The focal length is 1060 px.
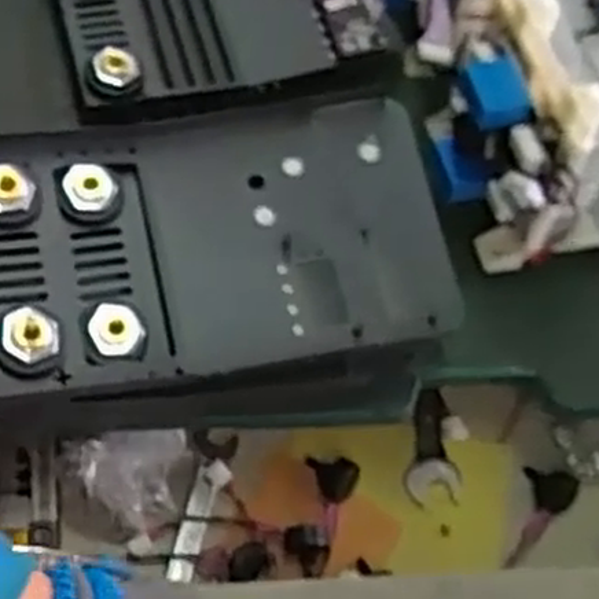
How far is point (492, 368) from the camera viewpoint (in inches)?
25.37

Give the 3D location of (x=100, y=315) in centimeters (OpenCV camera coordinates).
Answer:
(-10.5, 0.8, 55.3)

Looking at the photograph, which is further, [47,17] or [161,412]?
[47,17]

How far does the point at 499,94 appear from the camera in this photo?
58.3 centimetres

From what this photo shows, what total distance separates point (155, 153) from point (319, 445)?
0.726 feet

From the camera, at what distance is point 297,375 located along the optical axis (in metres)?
0.56

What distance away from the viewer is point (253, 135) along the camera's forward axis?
0.61 m

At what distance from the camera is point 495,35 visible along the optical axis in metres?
0.62

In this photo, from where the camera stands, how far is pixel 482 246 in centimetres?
65.5

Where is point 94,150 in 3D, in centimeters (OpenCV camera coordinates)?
(-11.5, -8.4, 58.5)

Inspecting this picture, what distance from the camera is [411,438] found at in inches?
27.31

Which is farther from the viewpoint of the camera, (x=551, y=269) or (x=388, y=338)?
(x=551, y=269)

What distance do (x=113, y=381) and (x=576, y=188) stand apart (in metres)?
0.26

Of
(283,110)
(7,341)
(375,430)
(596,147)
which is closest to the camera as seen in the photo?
(7,341)

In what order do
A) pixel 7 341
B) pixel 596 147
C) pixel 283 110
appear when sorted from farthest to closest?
pixel 283 110 > pixel 596 147 > pixel 7 341

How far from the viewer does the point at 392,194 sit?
2.014 feet

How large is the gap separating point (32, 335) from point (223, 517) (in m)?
0.20

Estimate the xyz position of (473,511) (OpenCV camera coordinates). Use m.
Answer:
(0.108, 0.134, 0.687)

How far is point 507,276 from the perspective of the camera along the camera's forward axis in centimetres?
66.3

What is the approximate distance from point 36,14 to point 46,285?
235 millimetres

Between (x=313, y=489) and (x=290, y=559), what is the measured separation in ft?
0.17

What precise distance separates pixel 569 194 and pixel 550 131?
0.114 ft

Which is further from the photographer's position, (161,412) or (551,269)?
(551,269)
